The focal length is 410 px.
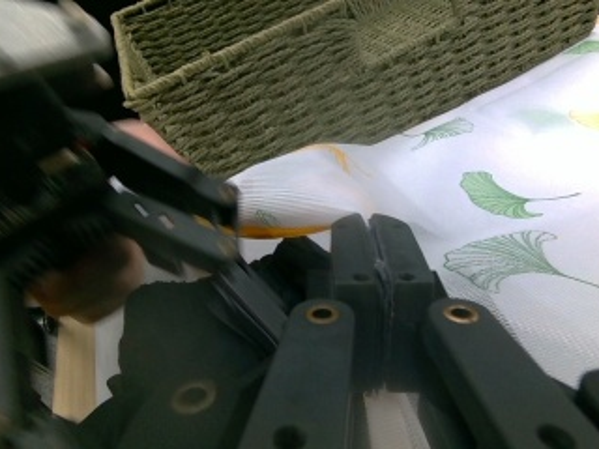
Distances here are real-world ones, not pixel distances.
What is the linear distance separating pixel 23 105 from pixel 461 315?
0.117 metres

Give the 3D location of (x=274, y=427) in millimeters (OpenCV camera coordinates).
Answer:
(-3, 25, 49)

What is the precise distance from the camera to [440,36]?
29.4 cm

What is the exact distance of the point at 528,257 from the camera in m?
0.216

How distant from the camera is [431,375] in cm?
7.1

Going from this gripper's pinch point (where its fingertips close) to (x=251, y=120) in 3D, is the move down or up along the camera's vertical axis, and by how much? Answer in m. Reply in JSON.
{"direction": "up", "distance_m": 0.079}

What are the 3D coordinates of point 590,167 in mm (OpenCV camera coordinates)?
(185, -36, 244)

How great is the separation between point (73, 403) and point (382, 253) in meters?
0.262

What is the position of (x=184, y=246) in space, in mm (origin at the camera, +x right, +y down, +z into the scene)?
(-35, 7, 129)

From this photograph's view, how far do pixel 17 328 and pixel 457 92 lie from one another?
0.320m

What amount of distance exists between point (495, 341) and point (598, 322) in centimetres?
16.6

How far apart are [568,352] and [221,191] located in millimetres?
170

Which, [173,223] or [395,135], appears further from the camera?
[395,135]

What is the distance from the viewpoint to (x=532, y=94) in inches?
12.18

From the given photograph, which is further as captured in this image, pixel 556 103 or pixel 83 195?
pixel 556 103

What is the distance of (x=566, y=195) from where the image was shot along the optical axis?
0.235 m

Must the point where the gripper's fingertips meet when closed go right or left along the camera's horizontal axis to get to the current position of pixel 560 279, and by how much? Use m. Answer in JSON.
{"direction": "right", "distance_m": 0.119}

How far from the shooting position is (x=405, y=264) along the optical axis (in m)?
0.085

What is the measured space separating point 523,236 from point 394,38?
307mm

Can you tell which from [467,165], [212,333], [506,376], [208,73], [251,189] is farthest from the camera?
[467,165]

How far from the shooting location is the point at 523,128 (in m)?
0.287

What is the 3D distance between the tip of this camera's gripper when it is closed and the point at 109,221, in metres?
0.091

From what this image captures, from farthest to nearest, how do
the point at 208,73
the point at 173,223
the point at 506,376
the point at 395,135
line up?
1. the point at 395,135
2. the point at 208,73
3. the point at 173,223
4. the point at 506,376

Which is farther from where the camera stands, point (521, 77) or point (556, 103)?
point (521, 77)

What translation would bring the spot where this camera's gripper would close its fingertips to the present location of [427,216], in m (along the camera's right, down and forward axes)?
(0.067, -0.014, 0.149)

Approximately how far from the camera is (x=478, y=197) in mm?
257

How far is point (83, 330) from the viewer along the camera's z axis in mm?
303
